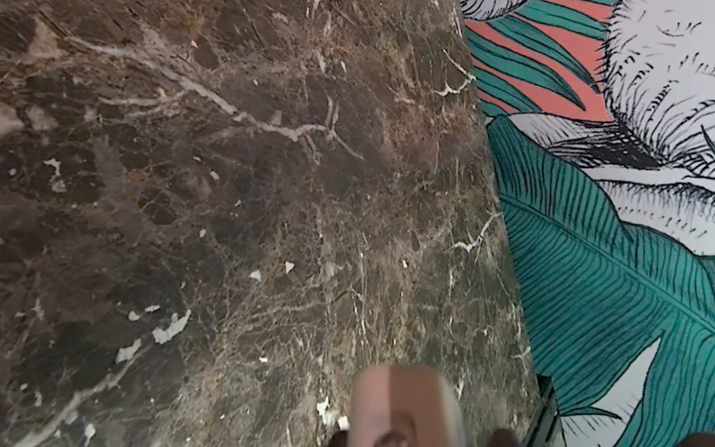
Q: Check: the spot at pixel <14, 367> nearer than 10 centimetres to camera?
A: no
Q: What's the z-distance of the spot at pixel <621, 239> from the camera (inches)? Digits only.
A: 28.6
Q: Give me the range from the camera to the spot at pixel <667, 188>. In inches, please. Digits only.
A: 27.1
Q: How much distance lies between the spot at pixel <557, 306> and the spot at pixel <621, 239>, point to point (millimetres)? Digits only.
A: 126
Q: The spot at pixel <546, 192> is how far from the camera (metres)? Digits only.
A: 0.767
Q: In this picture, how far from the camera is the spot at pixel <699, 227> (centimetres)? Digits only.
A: 67.6
